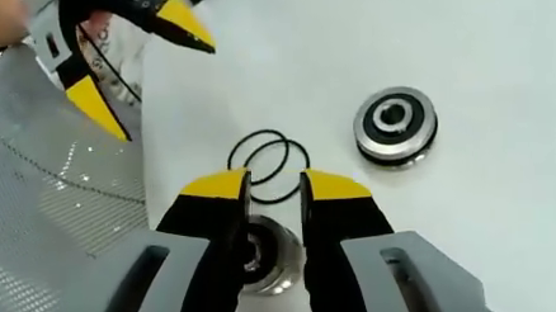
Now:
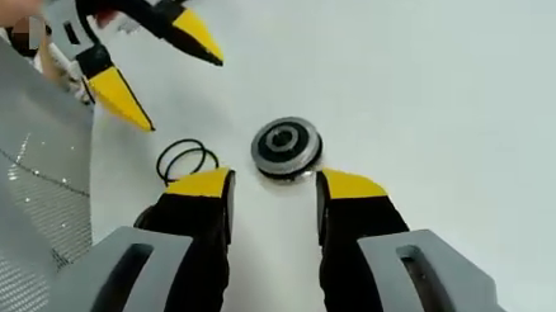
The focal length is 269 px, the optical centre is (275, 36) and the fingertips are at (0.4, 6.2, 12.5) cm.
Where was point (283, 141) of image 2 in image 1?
[393, 118]
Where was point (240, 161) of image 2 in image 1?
[335, 147]
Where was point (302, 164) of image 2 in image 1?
[419, 146]
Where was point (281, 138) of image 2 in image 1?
[390, 115]
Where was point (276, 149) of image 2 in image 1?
[386, 127]
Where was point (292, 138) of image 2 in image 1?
[405, 114]
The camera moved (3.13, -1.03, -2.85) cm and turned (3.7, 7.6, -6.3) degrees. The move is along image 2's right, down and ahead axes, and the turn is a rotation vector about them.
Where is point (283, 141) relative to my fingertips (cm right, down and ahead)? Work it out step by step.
Match in image 1: (393, 118)
Lens distortion: too large to triangulate
Depth ≈ 15.2 cm
Right of the camera ≈ 0.5 cm
Down from the camera ≈ 6.3 cm
Offset = (right, down, depth) - fingertips = (0.5, 6.3, 15.2) - (0.4, 6.2, 12.5) = (0.1, 0.1, 2.7) cm
Between the fingers? no
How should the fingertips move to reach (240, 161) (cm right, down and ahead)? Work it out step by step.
Match in image 1: (335, 147)
Lens distortion: too large to triangulate
Depth ≈ 16.8 cm
Right of the camera ≈ -2.3 cm
Down from the camera ≈ 8.5 cm
Offset = (right, down, depth) - fingertips = (-2.3, 8.5, 16.8) - (0.4, 6.2, 12.5) = (-2.7, 2.3, 4.3) cm
Between the fingers? no
